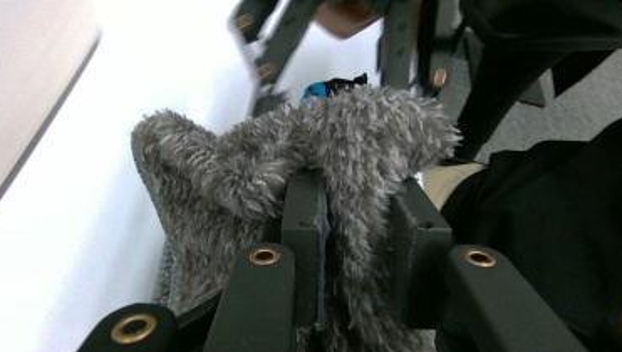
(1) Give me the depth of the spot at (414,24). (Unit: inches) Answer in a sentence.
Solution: The spot at (414,24) lies at roughly 6.4 in from the camera.
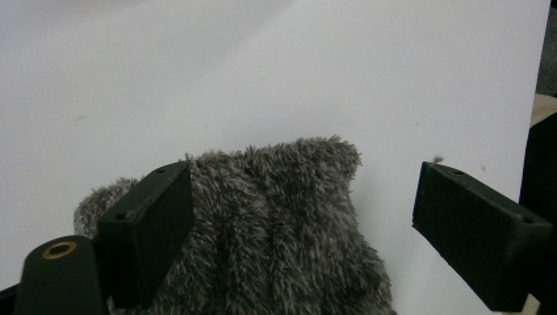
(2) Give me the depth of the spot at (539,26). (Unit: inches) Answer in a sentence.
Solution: The spot at (539,26) lies at roughly 9.6 in from the camera.
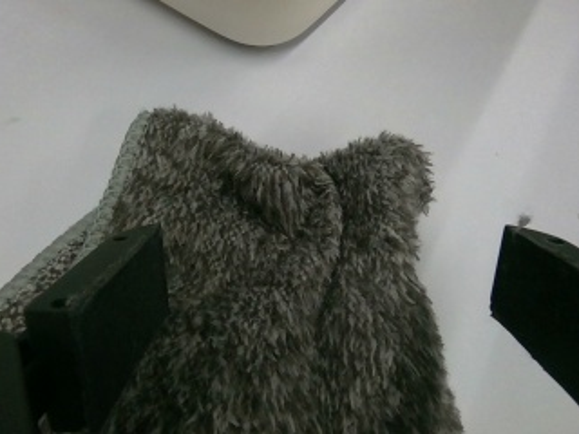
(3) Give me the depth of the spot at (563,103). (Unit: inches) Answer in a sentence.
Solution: The spot at (563,103) lies at roughly 8.2 in from the camera.
